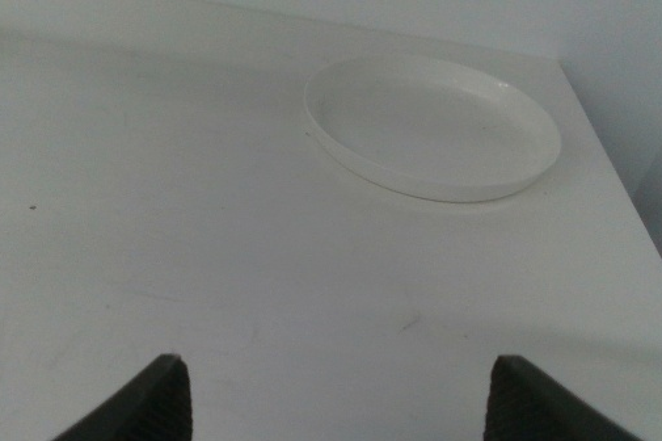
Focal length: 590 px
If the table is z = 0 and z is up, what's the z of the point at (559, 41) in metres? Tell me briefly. Relative to the table, the height of the point at (559, 41) is 0.019 m.
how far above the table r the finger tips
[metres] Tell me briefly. The fingertips are 0.109 m off the table.
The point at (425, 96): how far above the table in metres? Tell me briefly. The point at (425, 96) is 0.000 m above the table.
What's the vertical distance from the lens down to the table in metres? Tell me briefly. The lens's height over the table is 0.208 m.
